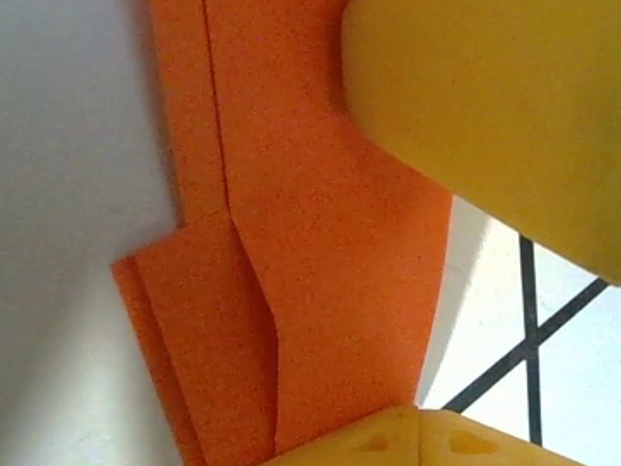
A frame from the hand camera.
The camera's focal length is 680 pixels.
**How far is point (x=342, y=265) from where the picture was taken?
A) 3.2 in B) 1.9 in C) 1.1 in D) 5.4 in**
A) 3.2 in

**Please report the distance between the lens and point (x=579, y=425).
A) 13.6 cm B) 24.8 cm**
A) 13.6 cm

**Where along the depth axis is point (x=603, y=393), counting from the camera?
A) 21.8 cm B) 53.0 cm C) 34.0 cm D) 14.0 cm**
D) 14.0 cm

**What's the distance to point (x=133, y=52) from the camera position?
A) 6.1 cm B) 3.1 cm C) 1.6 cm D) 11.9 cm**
A) 6.1 cm

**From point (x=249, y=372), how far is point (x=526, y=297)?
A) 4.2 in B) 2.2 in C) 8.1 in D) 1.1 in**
B) 2.2 in

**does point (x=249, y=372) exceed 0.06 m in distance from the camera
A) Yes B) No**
A) Yes

